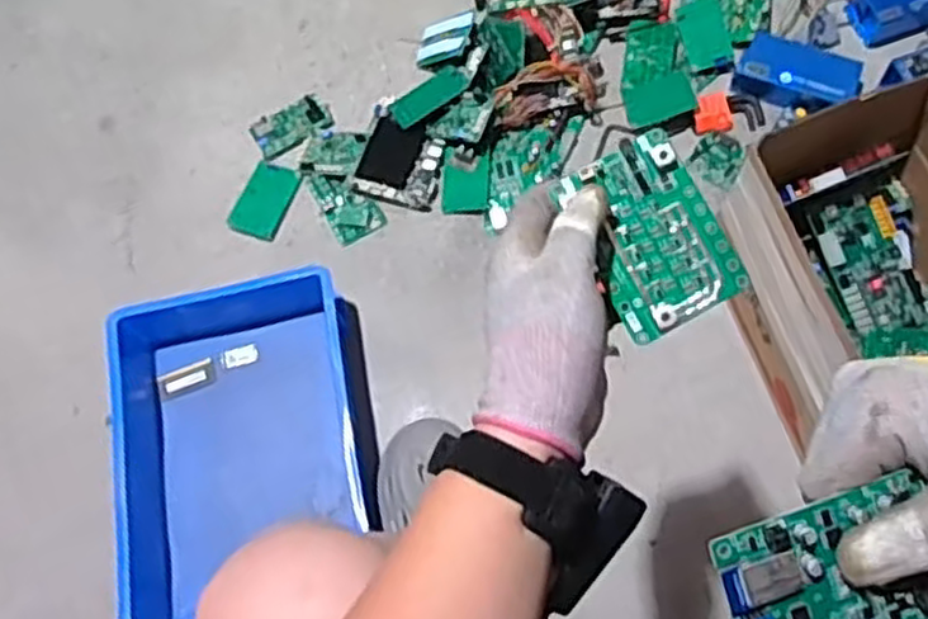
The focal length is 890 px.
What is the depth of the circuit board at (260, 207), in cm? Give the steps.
Edge pixels: (281, 166), (247, 237)
Actual span ~ 10.4 cm
Apparent span = sqrt((281 - 247)**2 + (237 - 166)**2) = 79 px
Distance from the camera = focal length * actual span / apparent span = 890 * 10.4 / 79 = 117.2 cm
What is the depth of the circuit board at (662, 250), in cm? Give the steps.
Edge pixels: (605, 152), (697, 318)
Actual span ~ 10.2 cm
Apparent span = sqrt((697 - 605)**2 + (318 - 152)**2) = 190 px
Distance from the camera = focal length * actual span / apparent span = 890 * 10.2 / 190 = 47.8 cm
